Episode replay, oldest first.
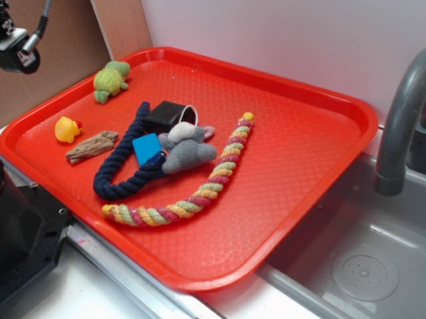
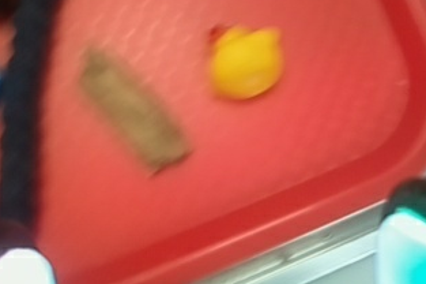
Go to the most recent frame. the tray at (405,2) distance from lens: 22.0 centimetres.
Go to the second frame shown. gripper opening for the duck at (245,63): 3.6 centimetres.
